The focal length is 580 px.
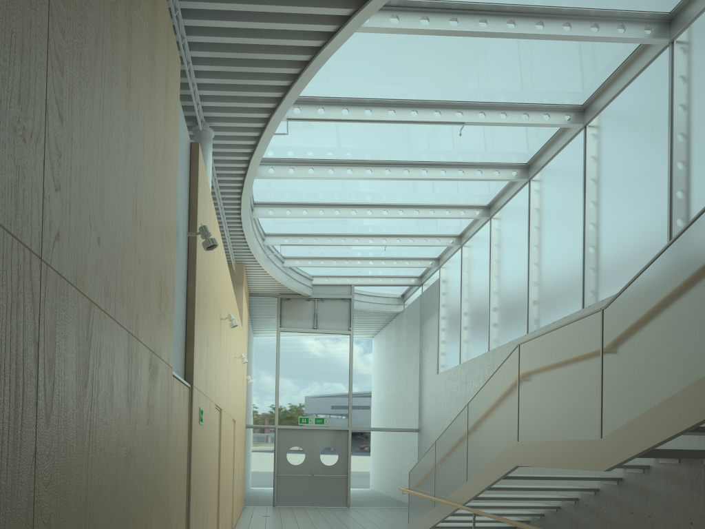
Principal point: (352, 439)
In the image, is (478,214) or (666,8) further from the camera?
(478,214)

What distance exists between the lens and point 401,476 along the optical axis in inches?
634

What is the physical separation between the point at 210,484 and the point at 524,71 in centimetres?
606

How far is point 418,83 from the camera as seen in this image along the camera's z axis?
23.1ft

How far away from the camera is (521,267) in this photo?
9.76 meters

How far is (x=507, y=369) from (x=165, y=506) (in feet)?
13.1

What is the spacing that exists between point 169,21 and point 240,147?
165 inches

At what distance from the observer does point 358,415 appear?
52.4 ft

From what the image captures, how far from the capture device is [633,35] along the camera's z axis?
6078mm

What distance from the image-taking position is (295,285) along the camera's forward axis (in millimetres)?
14846

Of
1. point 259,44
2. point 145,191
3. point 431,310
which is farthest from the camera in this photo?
point 431,310

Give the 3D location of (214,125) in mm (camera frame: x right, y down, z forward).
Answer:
(-1617, -3676, 6851)

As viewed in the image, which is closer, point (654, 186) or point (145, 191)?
point (145, 191)

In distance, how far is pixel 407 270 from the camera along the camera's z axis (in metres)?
15.6

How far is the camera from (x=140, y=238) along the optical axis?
2873mm

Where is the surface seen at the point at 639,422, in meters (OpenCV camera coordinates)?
(1.95, -0.12, 3.98)

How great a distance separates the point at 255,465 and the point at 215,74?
1065cm

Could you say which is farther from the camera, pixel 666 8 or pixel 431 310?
pixel 431 310

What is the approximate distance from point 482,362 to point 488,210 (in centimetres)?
290

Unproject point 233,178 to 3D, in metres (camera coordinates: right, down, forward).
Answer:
(-1.70, -3.72, 8.32)

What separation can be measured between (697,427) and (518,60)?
5.33m

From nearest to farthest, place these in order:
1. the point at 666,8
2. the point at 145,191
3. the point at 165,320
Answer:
the point at 145,191
the point at 165,320
the point at 666,8

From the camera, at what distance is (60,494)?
1852 mm
